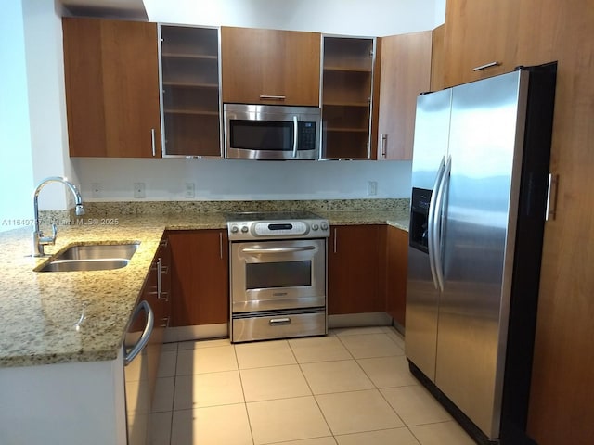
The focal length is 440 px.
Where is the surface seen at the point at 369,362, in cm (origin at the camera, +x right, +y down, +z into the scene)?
(47, 91, 285)

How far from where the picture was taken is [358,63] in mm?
3361

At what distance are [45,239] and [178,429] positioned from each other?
3.64 ft

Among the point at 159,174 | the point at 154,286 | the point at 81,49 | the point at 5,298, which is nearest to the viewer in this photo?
the point at 5,298

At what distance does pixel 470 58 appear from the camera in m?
2.10

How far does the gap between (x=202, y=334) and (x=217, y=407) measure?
0.92 m

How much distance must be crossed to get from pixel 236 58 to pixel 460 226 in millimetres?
2009

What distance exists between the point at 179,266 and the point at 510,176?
217 cm

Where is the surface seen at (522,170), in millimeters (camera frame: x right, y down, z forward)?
(883, -206, 1716)

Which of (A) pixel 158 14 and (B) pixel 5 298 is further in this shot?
(A) pixel 158 14

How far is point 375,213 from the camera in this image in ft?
12.0

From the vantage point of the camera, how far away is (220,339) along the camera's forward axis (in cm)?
319

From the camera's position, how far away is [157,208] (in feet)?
11.3

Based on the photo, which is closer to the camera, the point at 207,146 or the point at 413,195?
the point at 413,195

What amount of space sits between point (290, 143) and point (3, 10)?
2.00m

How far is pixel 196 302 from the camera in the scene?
10.2ft

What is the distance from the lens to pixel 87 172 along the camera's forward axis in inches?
132

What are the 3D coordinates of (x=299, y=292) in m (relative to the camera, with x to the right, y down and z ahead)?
(0.02, 0.51, 3.18)

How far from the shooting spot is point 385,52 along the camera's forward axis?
130 inches

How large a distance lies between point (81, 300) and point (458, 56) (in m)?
2.01

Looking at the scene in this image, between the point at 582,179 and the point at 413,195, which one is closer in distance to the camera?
the point at 582,179

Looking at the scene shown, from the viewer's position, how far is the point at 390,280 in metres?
3.29

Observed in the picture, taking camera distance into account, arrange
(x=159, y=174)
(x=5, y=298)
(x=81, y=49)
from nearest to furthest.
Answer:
1. (x=5, y=298)
2. (x=81, y=49)
3. (x=159, y=174)
